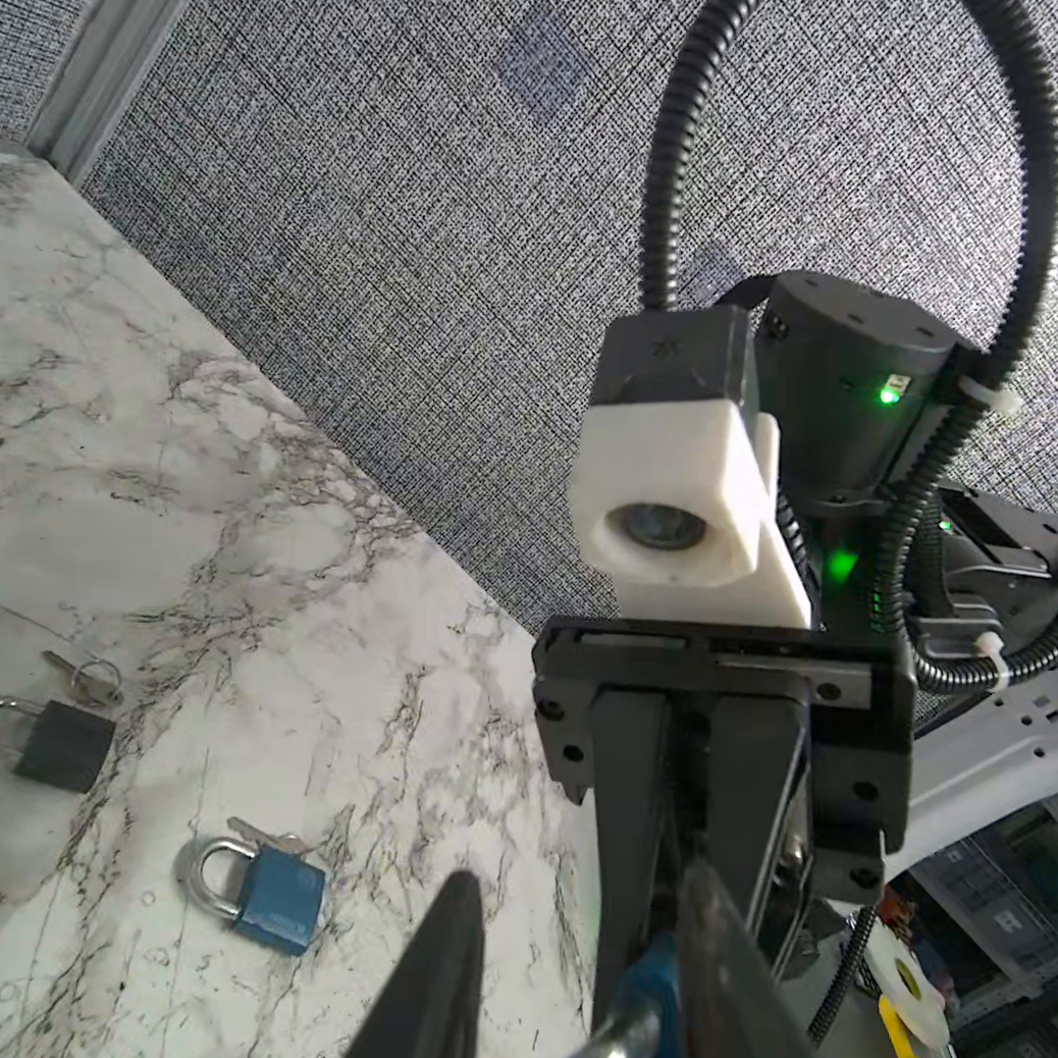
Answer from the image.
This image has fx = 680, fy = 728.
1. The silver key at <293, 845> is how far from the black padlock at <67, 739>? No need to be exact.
Roughly 115 mm in a straight line.
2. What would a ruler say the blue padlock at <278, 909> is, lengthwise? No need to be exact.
About 68 mm.
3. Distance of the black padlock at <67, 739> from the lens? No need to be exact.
About 293 mm.
